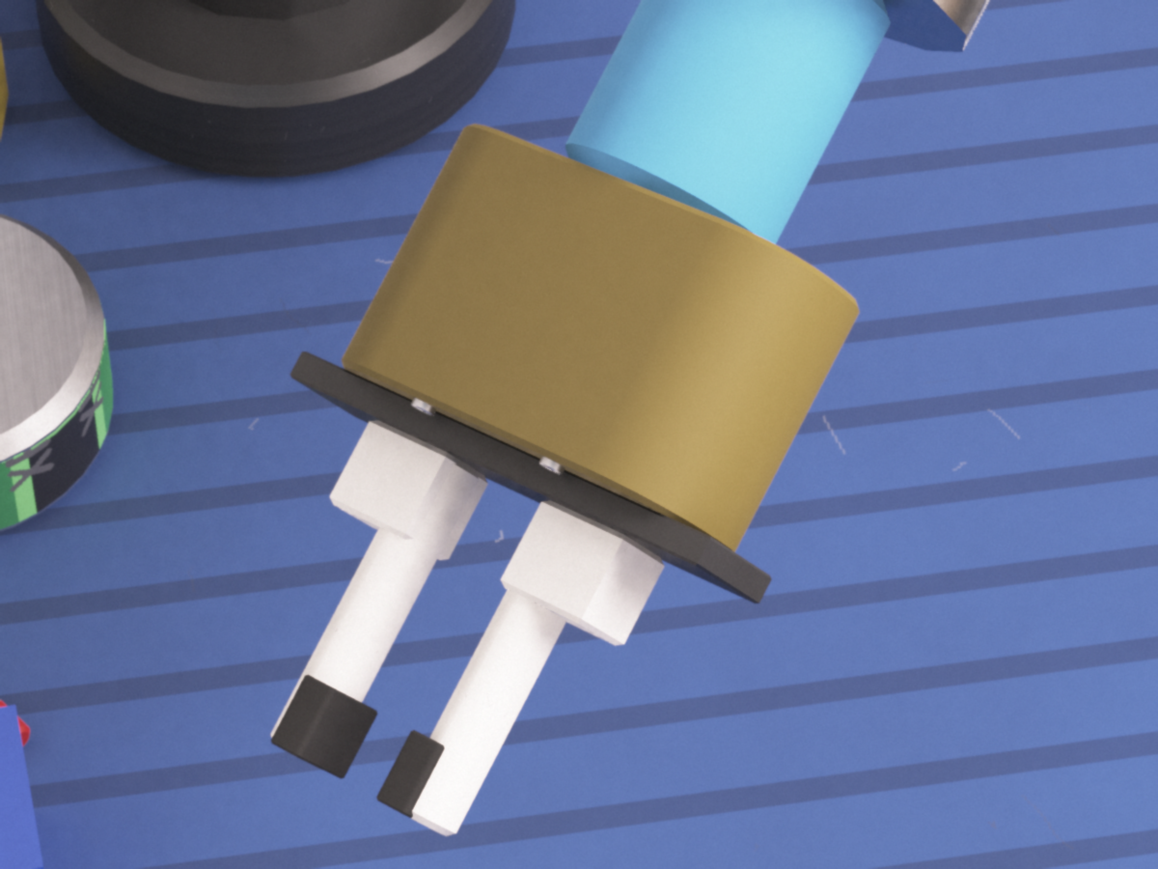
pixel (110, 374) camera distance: 110.4 centimeters.
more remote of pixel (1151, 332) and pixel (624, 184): Pixel (1151, 332).
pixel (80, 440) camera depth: 108.4 centimeters.
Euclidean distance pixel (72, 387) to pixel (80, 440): 1.6 centimeters.
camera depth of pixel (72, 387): 107.4 centimeters.
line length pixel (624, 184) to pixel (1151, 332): 32.4 centimeters.
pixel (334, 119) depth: 114.0 centimeters.
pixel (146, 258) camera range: 114.2 centimeters.
